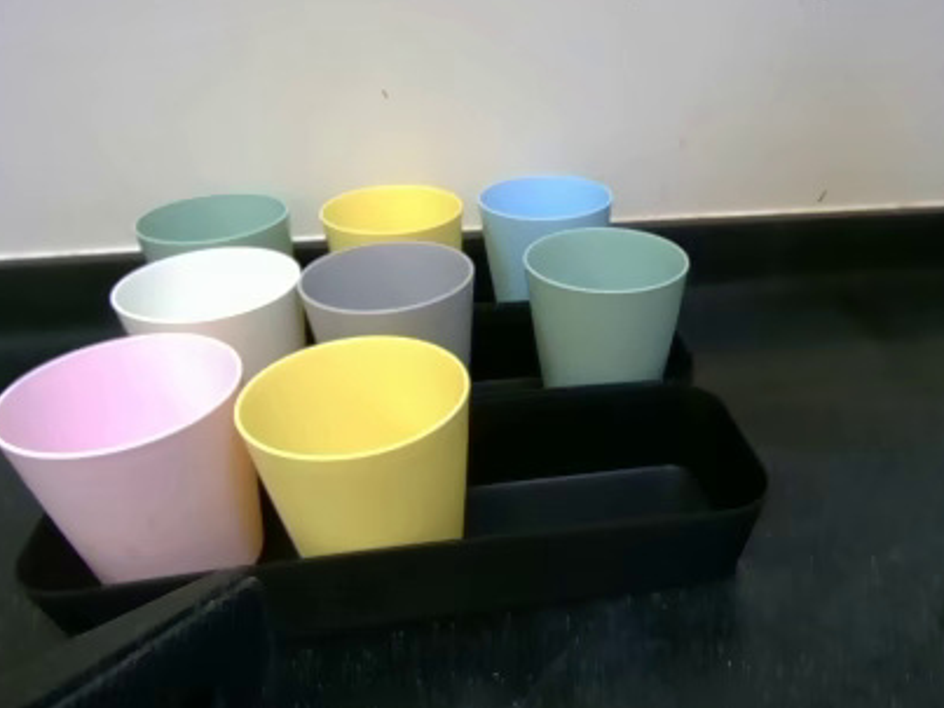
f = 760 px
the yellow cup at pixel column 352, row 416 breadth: 6.7 centimeters
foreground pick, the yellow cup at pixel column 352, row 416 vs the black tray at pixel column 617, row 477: the yellow cup
